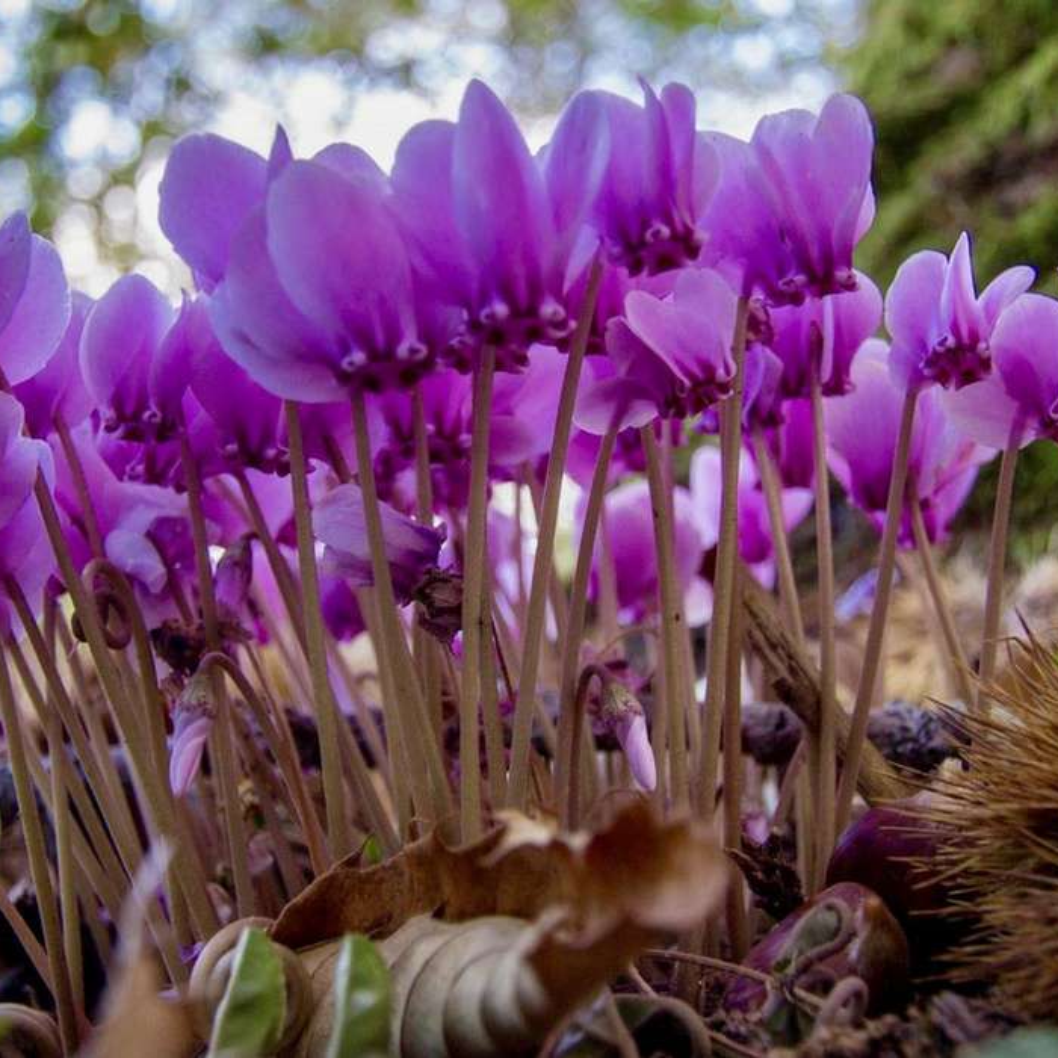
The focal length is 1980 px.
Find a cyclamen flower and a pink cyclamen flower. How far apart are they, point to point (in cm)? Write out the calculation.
Cyclamen flower: pixel (505, 215), depth ≈ 22.0 cm
Pink cyclamen flower: pixel (327, 287), depth ≈ 22.0 cm
Offset across the image ≈ 2.1 cm
Depth offset = 22.0 − 22.0 = 0.0 cm
Distance = √(offset across the image² + depth offset²) = √(2.1² + 0.0²) = 2.1 cm
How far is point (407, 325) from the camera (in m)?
0.224
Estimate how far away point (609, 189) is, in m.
0.226
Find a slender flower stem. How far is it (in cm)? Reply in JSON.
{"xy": [877, 611], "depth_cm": 27.9}
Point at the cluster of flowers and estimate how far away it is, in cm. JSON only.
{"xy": [296, 399], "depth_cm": 23.7}
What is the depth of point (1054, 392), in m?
0.269
